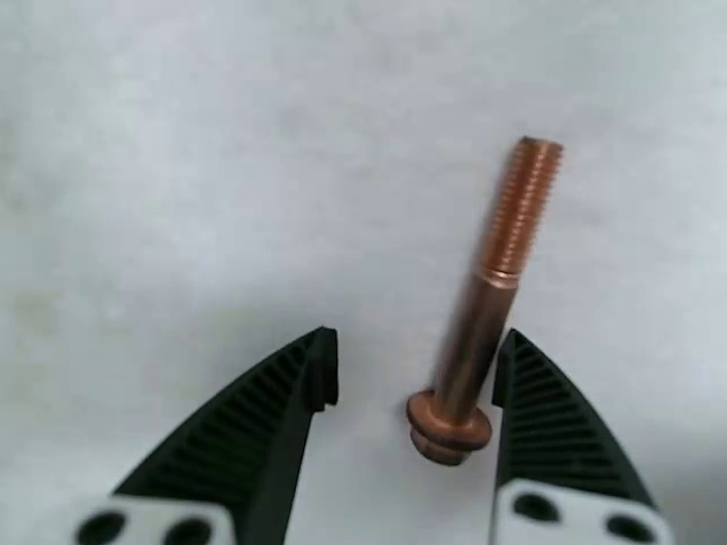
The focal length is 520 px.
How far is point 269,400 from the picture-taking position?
4.10 inches

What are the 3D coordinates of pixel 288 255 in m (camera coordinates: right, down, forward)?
(-0.018, -0.004, 0.126)

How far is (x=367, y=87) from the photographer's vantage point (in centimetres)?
10.8

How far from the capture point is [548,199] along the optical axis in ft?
0.39

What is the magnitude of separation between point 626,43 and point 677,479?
4.97 inches

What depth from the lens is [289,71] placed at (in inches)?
4.22

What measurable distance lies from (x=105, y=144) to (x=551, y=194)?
0.10 meters

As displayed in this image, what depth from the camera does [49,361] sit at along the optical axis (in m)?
0.14

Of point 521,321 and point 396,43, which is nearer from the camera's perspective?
point 396,43

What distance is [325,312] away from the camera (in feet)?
0.44

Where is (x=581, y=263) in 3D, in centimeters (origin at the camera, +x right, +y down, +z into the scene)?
(5.2, -0.2, 12.6)

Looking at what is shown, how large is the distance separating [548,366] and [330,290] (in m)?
0.05

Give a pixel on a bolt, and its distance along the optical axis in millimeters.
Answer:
(482, 307), 126 millimeters

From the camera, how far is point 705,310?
13.1 cm

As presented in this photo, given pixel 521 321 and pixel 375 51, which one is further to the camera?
pixel 521 321

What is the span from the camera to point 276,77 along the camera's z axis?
0.11 metres

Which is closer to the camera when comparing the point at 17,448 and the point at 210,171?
the point at 210,171

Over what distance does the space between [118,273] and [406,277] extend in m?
0.07
